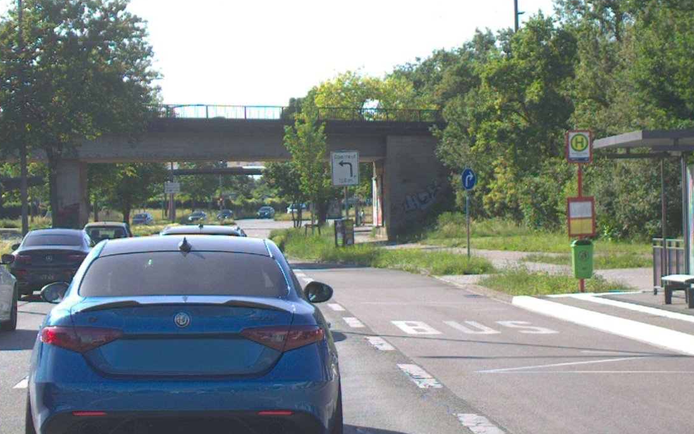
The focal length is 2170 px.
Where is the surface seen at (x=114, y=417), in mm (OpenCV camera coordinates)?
(-1251, 1074, 11640)

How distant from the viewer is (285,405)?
38.3 feet

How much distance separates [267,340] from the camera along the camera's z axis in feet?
38.6

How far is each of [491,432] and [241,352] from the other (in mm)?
4264

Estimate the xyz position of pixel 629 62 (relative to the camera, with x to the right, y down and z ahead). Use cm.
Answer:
(964, -523, 7459)

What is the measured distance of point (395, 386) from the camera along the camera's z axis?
65.7ft

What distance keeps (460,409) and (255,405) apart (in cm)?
606

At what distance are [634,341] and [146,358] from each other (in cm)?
1724

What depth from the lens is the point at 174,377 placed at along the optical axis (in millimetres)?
11752

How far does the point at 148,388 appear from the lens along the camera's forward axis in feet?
38.5

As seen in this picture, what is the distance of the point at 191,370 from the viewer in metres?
11.7

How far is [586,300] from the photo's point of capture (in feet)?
122

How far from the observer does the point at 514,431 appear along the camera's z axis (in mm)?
15672

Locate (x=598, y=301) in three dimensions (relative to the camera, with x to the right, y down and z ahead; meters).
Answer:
(4.28, 1.42, 37.10)

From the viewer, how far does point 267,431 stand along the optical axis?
11682mm
